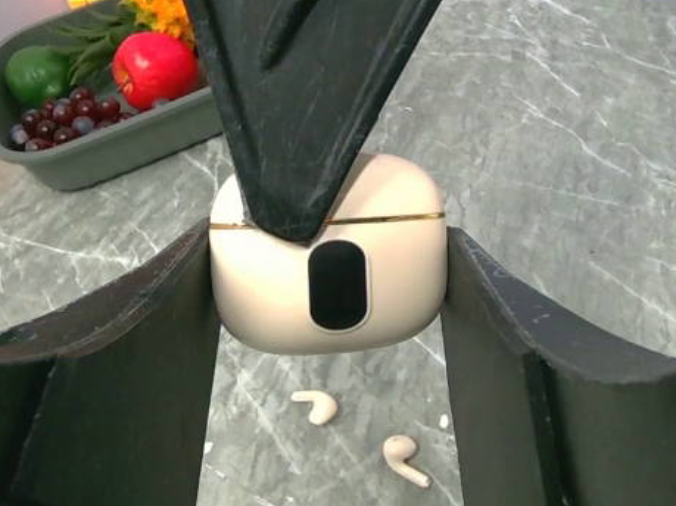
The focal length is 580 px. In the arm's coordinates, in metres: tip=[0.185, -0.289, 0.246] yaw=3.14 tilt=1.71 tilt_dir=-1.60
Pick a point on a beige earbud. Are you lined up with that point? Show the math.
Beige earbud: at (318, 405)
Spot straight below the gripper: (339, 238)
Gap right in the image ≈ -0.050 m
Gap up in the image ≈ 0.059 m (measured in the arm's xy plane; from this camera angle, the point appears below the landing spot)
Image right, in the arm's axes = (cos(yaw), sin(yaw)) = (cos(3.14), sin(3.14)) = (-1.000, 0.002)
Image up, in the arm's axes = (-sin(yaw), cos(yaw)) = (-0.002, -1.000)
Move = gap right × image right + gap up × image up = -0.050 × (-1.000, 0.002) + 0.059 × (-0.002, -1.000) = (0.050, -0.059) m
Target = tip + move = (0.185, -0.289) + (0.050, -0.059) = (0.235, -0.348) m
Length of the move = √(0.050² + (-0.059)²) = 0.077 m
Lined up (within 0.02 m)? 0.077 ≥ 0.02, so no
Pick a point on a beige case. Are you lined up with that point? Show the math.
Beige case: at (388, 216)
Spot straight below the gripper: (339, 238)
Gap right in the image ≈ 0.014 m
Gap up in the image ≈ -0.015 m (measured in the arm's xy plane; from this camera angle, the point appears above the landing spot)
Image right, in the arm's axes = (cos(yaw), sin(yaw)) = (cos(3.14), sin(3.14)) = (-1.000, 0.002)
Image up, in the arm's axes = (-sin(yaw), cos(yaw)) = (-0.002, -1.000)
Move = gap right × image right + gap up × image up = 0.014 × (-1.000, 0.002) + (-0.015) × (-0.002, -1.000) = (-0.014, 0.015) m
Target = tip + move = (0.185, -0.289) + (-0.014, 0.015) = (0.171, -0.274) m
Length of the move = √((-0.014)² + 0.015²) = 0.021 m
Lined up (within 0.02 m)? 0.021 ≥ 0.02, so no
